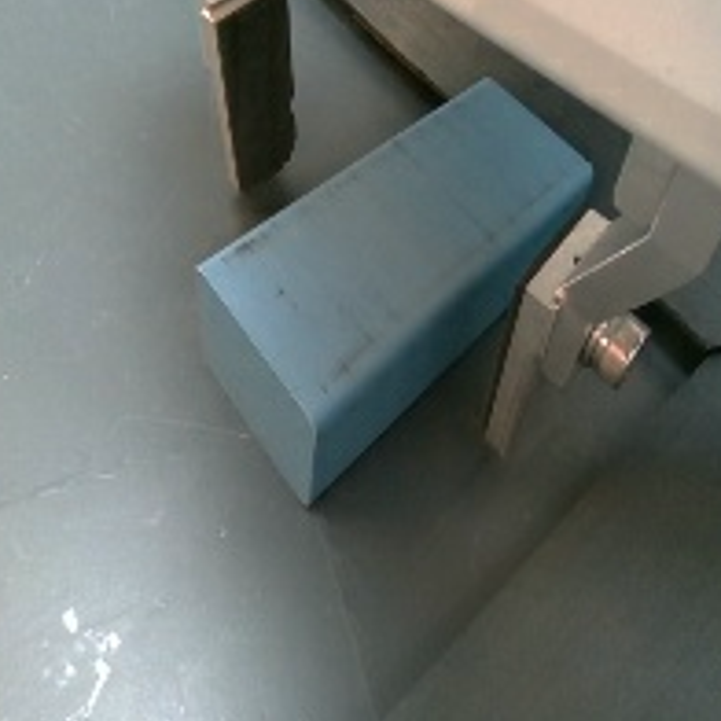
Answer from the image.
Prompt: Quick one: depth of the spot at (321, 369)? Write numbers in words.
Response: Eleven centimetres

Prompt: Tell me the distance between the camera and the block at (388, 281). Write numbers in words.
Response: Thirteen centimetres

